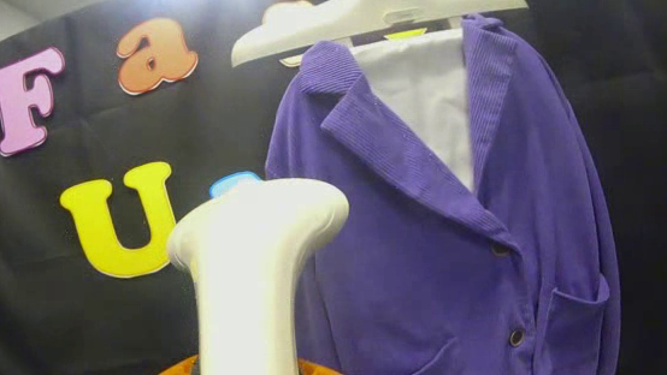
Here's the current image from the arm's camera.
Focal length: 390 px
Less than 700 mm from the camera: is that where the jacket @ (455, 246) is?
Yes
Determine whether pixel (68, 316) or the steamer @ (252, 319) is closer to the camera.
The steamer @ (252, 319)
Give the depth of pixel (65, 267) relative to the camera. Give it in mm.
833 mm
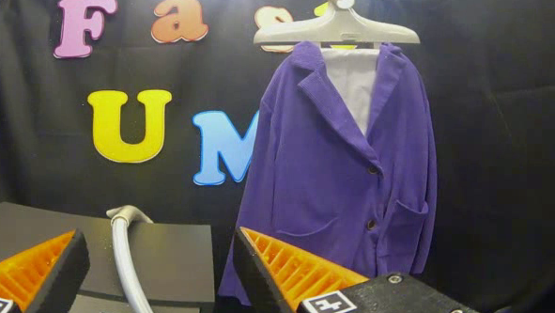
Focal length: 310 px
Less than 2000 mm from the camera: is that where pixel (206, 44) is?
Yes
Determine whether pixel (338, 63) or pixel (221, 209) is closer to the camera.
Pixel (338, 63)
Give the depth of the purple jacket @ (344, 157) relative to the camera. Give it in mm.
584 mm
